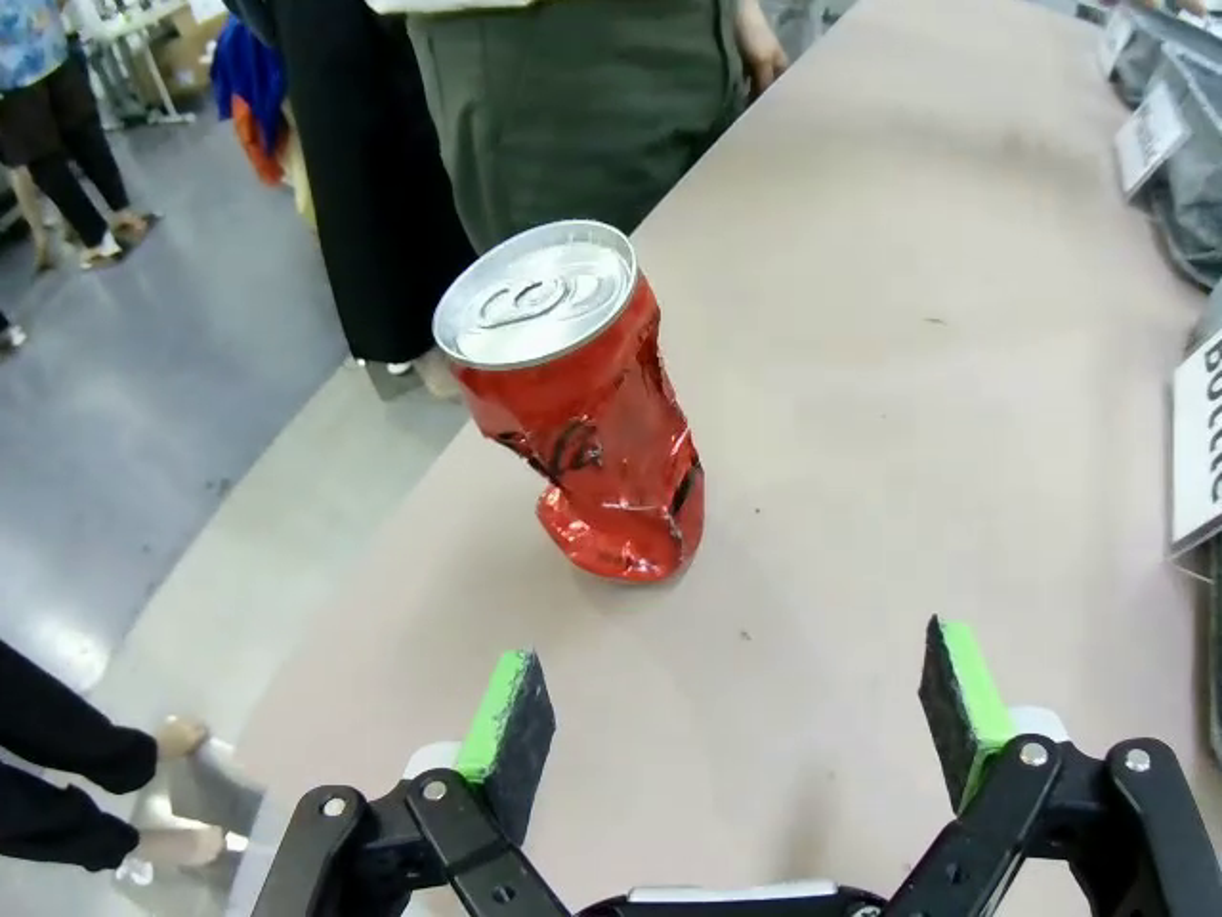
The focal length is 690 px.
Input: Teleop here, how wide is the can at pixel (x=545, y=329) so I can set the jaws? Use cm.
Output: 4.7 centimeters
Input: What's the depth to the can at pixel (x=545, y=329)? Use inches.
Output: 6.0 inches
